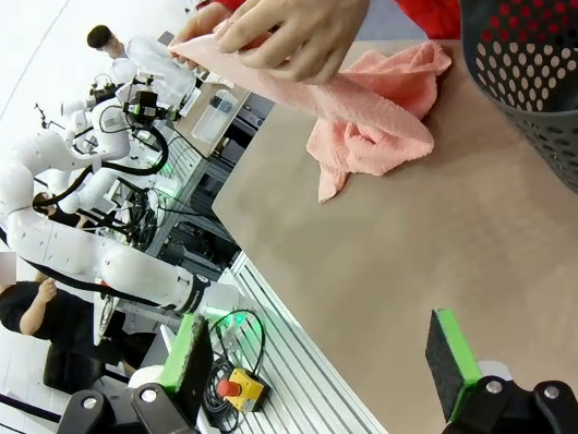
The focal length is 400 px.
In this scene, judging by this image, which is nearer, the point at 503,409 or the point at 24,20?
the point at 503,409

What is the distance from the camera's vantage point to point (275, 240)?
32.52 inches

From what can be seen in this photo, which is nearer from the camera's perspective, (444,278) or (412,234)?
(444,278)

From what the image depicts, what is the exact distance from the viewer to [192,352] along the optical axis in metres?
0.119

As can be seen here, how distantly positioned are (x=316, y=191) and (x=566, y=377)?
57.7 centimetres

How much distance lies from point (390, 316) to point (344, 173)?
31.1cm

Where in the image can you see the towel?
[374, 110]

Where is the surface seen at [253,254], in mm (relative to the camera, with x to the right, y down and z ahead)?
(-79, 83, 865)

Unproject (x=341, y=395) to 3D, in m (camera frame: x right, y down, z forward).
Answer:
(0.098, 0.337, 0.688)

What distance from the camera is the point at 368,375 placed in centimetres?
50.1

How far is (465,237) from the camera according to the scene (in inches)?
19.02

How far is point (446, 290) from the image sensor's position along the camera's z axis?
471mm

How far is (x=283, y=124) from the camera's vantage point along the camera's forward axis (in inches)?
41.60

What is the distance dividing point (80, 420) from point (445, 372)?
0.107 m

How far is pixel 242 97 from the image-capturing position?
1.925m

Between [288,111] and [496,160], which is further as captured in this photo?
[288,111]

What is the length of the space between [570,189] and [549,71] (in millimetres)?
149

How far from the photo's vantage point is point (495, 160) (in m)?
0.492

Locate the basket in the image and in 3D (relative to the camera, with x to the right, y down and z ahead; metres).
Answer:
[566,68], at (0.351, -0.190, 0.386)
